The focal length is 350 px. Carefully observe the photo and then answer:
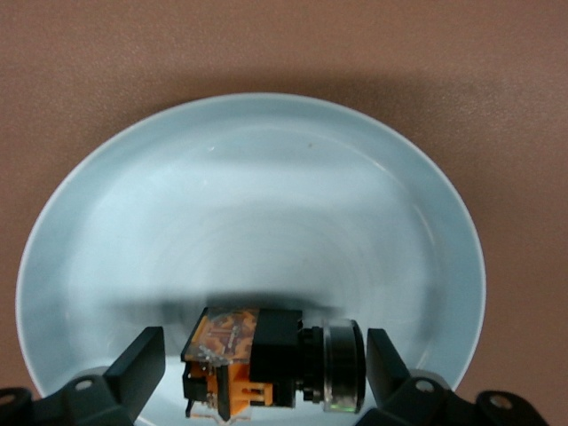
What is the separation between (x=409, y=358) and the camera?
0.536 ft

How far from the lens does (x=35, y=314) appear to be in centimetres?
12.8

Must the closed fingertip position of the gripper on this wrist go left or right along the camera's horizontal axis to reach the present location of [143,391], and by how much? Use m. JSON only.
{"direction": "left", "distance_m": 0.044}

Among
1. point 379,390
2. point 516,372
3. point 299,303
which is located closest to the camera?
point 379,390

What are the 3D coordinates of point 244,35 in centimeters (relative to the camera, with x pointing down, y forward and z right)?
(-6.6, 12.4, -1.5)

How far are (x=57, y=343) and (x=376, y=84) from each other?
0.539ft

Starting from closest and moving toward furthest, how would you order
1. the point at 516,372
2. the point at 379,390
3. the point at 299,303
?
the point at 379,390 < the point at 299,303 < the point at 516,372

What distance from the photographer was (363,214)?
143mm

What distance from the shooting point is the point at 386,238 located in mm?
147

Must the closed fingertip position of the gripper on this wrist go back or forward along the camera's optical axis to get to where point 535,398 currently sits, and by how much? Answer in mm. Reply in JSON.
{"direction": "forward", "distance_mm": 26}

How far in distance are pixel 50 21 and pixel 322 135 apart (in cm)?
10.2

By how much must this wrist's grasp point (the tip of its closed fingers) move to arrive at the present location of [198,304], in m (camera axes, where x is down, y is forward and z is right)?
(-0.023, -0.013, -0.029)

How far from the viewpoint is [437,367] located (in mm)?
159

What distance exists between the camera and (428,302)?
15.5cm

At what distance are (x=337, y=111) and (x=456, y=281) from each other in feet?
0.294

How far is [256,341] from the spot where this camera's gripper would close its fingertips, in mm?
37

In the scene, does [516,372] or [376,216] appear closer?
[376,216]

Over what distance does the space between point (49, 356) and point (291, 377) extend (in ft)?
0.319

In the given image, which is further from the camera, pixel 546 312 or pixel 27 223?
pixel 546 312

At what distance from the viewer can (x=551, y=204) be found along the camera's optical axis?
15.6 cm

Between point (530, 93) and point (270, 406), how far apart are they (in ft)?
0.527

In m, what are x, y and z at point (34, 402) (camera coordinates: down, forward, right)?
(0.056, 0.102, -0.076)

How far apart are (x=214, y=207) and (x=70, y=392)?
75mm

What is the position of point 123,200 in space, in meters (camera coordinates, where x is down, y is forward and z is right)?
(-0.006, 0.131, -0.062)

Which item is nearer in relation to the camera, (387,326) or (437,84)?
(437,84)

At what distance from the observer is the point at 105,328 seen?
14.7 centimetres

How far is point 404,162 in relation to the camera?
12.9 cm
